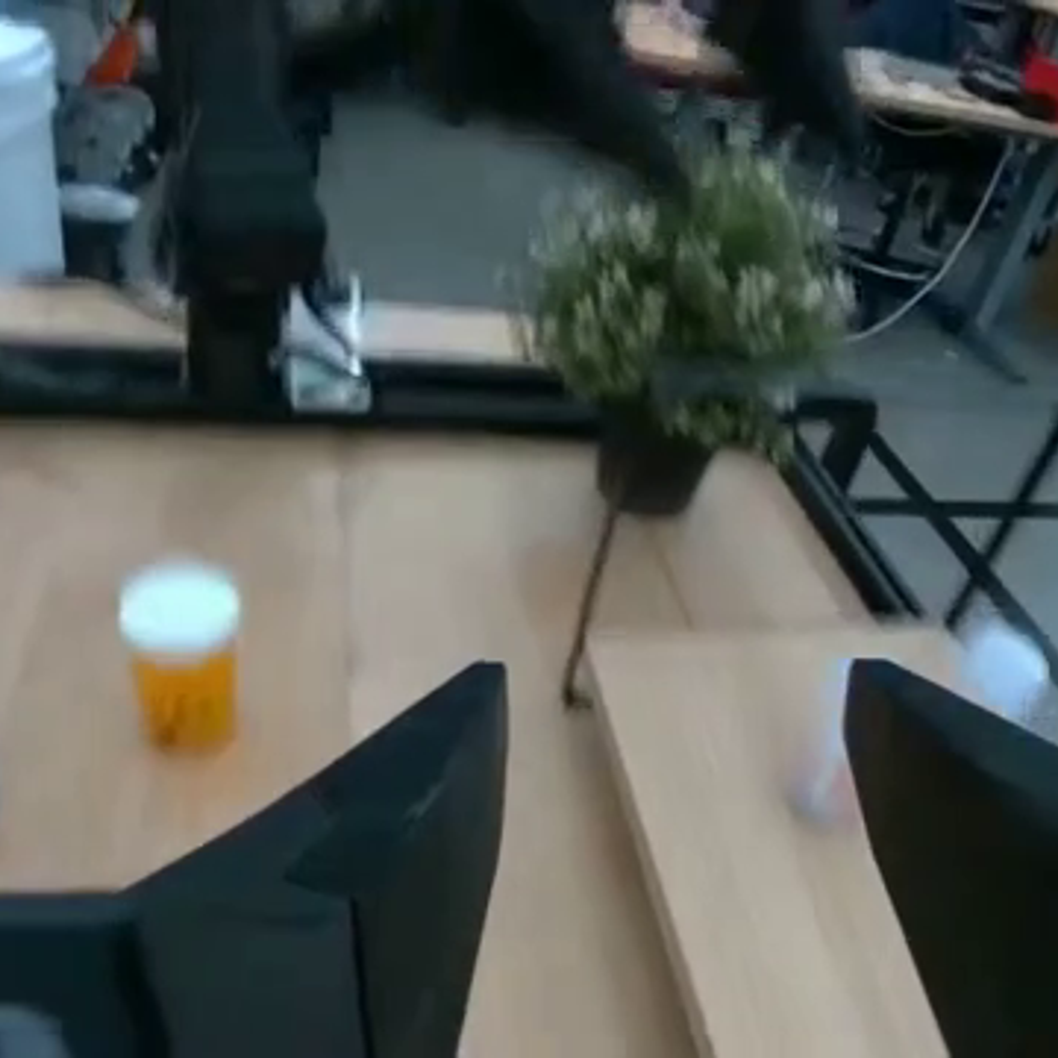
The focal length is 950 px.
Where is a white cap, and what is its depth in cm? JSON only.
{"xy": [177, 598], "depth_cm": 37.7}
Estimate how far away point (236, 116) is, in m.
0.50
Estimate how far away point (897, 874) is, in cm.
9.2
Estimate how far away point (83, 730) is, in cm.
39.7
